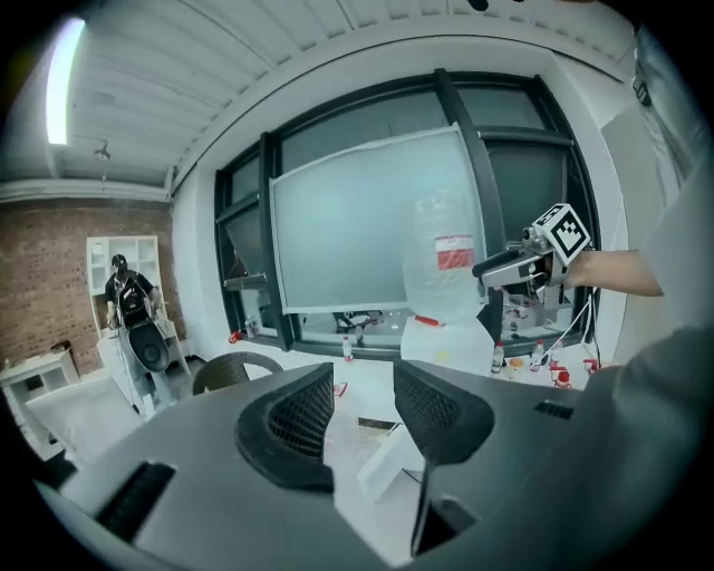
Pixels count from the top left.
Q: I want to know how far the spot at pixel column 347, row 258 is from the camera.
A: I'd say 125.9 cm.
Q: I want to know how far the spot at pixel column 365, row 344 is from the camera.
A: I'd say 136.7 cm.
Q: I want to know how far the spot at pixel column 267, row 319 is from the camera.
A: I'd say 174.8 cm.
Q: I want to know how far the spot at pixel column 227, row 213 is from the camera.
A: I'd say 154.2 cm.
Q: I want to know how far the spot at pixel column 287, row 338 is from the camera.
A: I'd say 150.5 cm.
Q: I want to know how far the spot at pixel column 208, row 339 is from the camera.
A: I'd say 159.5 cm.
